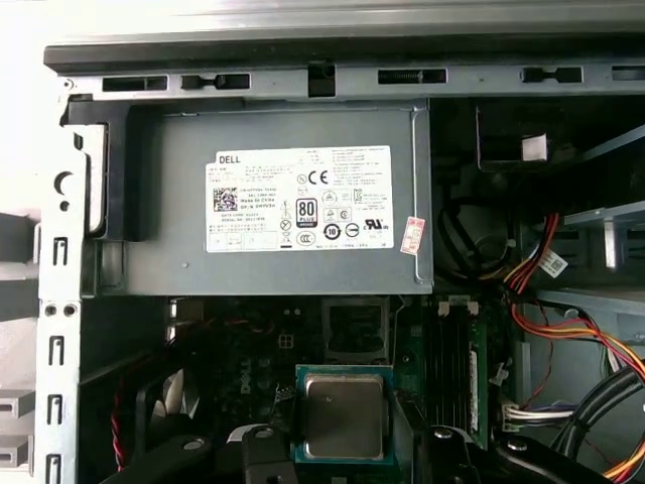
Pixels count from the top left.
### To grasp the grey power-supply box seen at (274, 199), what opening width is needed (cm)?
roughly 7.9 centimeters

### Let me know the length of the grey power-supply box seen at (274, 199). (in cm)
roughly 12.1 centimeters

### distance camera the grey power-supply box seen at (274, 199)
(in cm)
roughly 16.7 centimeters

